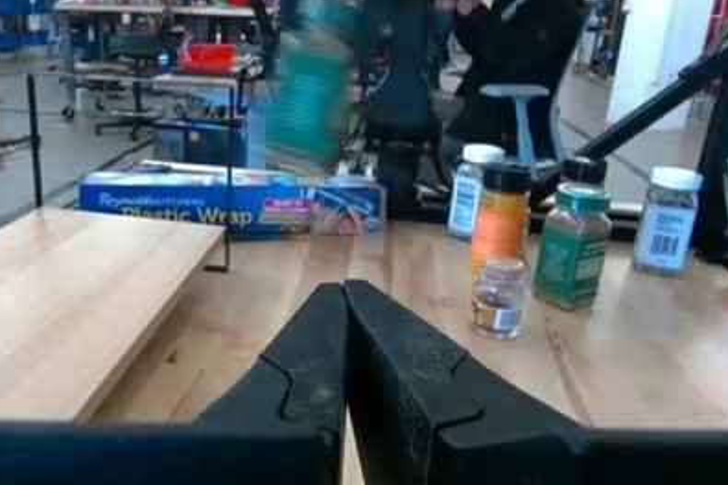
Query: Left or right: which way does the orange-filled bottle travel to reach the blue box seen at (x=166, y=190) in this shot?
Result: Left.
Query: Pretend the robot grabs the green-capped jar seen at (x=577, y=229) and brings it to the blue box seen at (x=166, y=190). Does the gripper carry it left or right in the frame?
Result: Left.
Query: Direction check: does moving the white-capped jar seen at (x=457, y=227) to the blue box seen at (x=166, y=190) mean going left or right in the image?
Result: Left.
